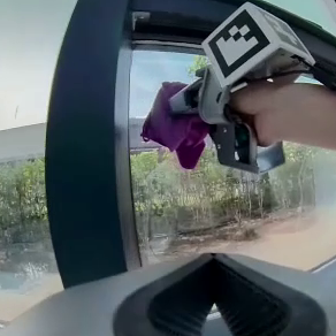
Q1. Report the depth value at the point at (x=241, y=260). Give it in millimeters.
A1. 86 millimeters

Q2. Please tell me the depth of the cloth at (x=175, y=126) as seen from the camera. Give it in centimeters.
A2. 26.0 centimeters

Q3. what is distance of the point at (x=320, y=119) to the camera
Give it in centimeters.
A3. 11.0 centimeters

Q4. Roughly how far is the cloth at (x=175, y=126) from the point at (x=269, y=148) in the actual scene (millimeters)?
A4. 142 millimeters

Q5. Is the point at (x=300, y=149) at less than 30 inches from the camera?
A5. yes

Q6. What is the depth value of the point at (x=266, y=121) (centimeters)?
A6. 14.9 centimeters

